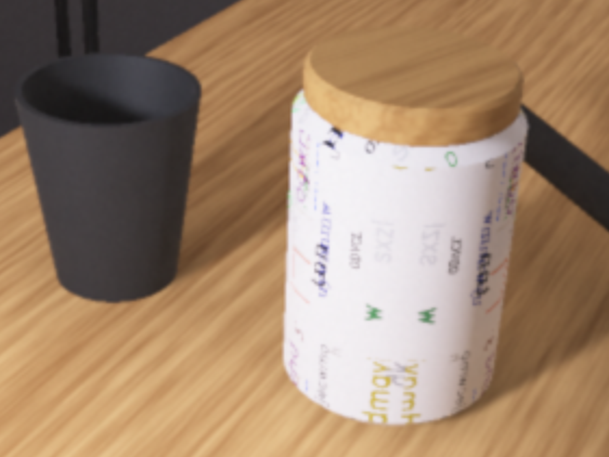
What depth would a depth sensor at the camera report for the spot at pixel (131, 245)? 563 millimeters
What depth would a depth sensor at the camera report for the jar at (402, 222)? 457 millimeters
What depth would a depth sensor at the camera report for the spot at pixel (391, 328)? 480 millimeters
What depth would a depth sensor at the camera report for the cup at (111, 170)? 537 millimeters
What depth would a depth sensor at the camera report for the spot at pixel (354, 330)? 485 millimeters
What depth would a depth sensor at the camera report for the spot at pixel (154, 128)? 533 millimeters
